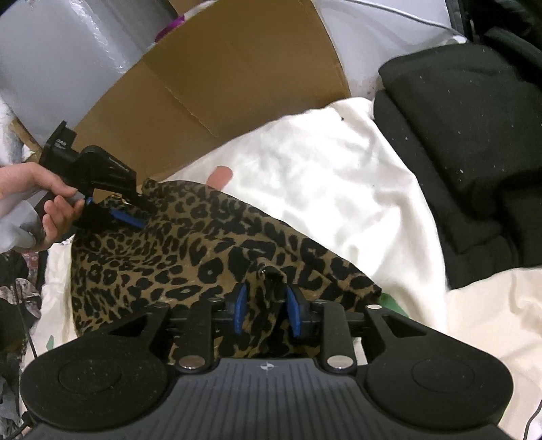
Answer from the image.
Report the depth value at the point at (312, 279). Approx. 6.7 inches
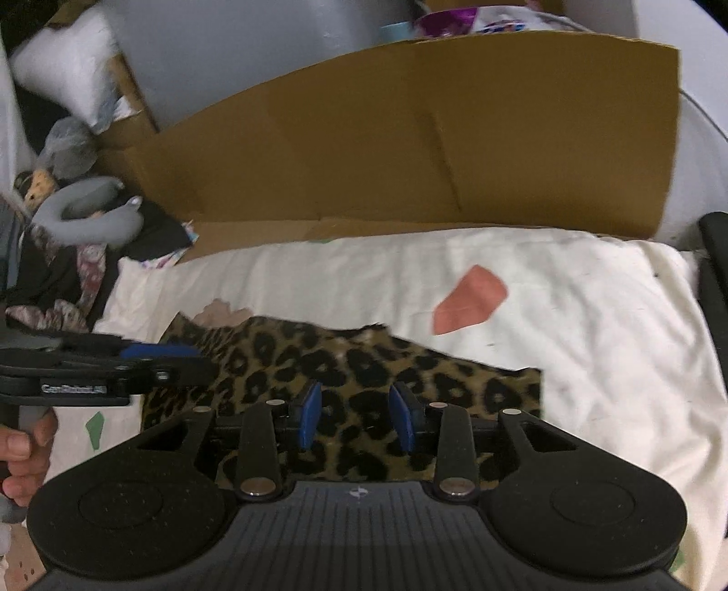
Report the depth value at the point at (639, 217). Approx. 9.6 inches
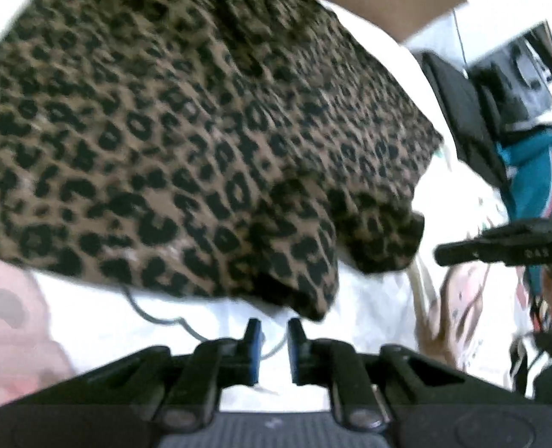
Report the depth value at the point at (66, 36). Approx. 7.9 inches
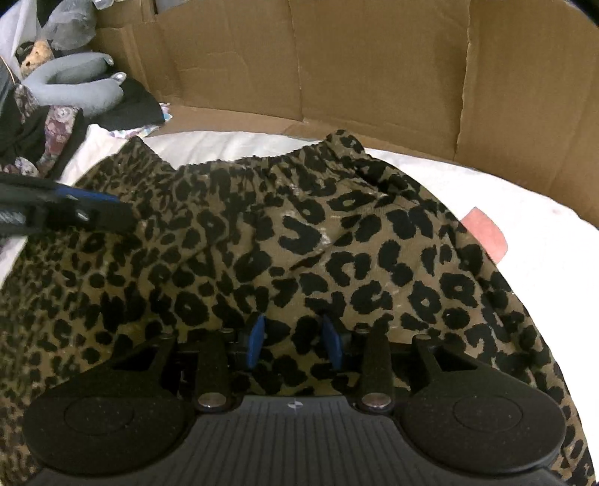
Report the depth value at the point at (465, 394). Approx. 2.0 inches
